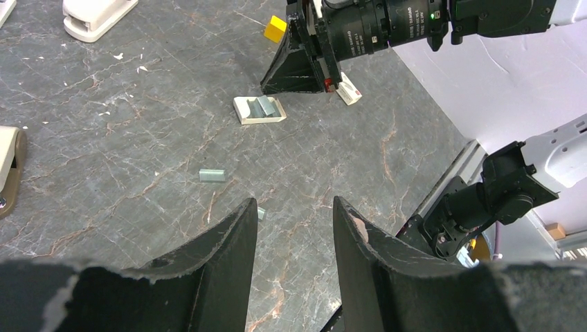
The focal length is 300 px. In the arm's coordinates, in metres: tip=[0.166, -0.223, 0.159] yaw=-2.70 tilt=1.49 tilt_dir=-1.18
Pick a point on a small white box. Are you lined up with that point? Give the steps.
Small white box: pixel (347, 91)
Spot straight below the gripper: (208, 274)
Error right in the picture ≈ 0.177 m
Error up in the picture ≈ 0.308 m
Picture right, in the arm's axes = (cos(yaw), sin(yaw)) = (cos(-2.70), sin(-2.70)) = (-0.904, -0.427)
Picture up, in the arm's axes = (-sin(yaw), cos(yaw)) = (0.427, -0.904)
Move = error right × picture right + error up × picture up = 0.177 × (-0.904, -0.427) + 0.308 × (0.427, -0.904) = (-0.028, -0.354) m
Goal = tip + move = (0.166, -0.223) + (-0.028, -0.354) = (0.138, -0.577) m
Length of the move = √((-0.028)² + (-0.354)²) = 0.355 m
Lined up (within 0.02 m)? 0.355 ≥ 0.02, so no
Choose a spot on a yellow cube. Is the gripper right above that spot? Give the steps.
Yellow cube: pixel (275, 28)
Spot straight below the gripper: (208, 274)
Error right in the picture ≈ 0.037 m
Error up in the picture ≈ 0.361 m
Picture right, in the arm's axes = (cos(yaw), sin(yaw)) = (cos(-2.70), sin(-2.70)) = (-0.904, -0.427)
Picture up, in the arm's axes = (-sin(yaw), cos(yaw)) = (0.427, -0.904)
Move = error right × picture right + error up × picture up = 0.037 × (-0.904, -0.427) + 0.361 × (0.427, -0.904) = (0.121, -0.342) m
Goal = tip + move = (0.166, -0.223) + (0.121, -0.342) = (0.287, -0.565) m
Length of the move = √(0.121² + (-0.342)²) = 0.363 m
Lined up (within 0.02 m)? 0.363 ≥ 0.02, so no
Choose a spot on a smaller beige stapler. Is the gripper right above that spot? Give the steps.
Smaller beige stapler: pixel (13, 136)
Spot straight below the gripper: (208, 274)
Error right in the picture ≈ -0.157 m
Error up in the picture ≈ 0.065 m
Picture right, in the arm's axes = (cos(yaw), sin(yaw)) = (cos(-2.70), sin(-2.70)) = (-0.904, -0.427)
Picture up, in the arm's axes = (-sin(yaw), cos(yaw)) = (0.427, -0.904)
Move = error right × picture right + error up × picture up = -0.157 × (-0.904, -0.427) + 0.065 × (0.427, -0.904) = (0.170, 0.008) m
Goal = tip + move = (0.166, -0.223) + (0.170, 0.008) = (0.336, -0.215) m
Length of the move = √(0.170² + 0.008²) = 0.170 m
Lined up (within 0.02 m)? 0.170 ≥ 0.02, so no
